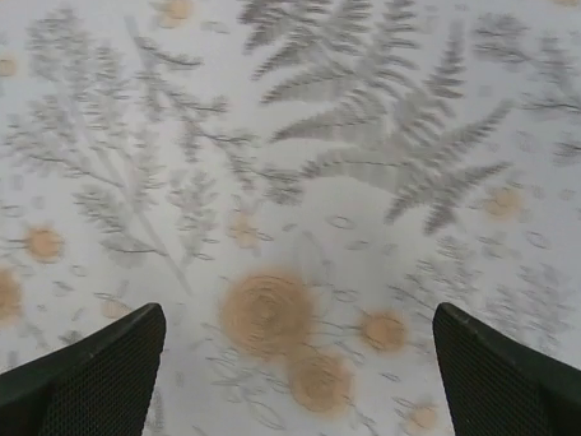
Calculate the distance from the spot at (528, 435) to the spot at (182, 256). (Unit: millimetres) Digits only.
187
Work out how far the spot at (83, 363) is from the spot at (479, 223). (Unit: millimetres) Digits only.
186
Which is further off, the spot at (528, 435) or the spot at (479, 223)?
spot at (479, 223)
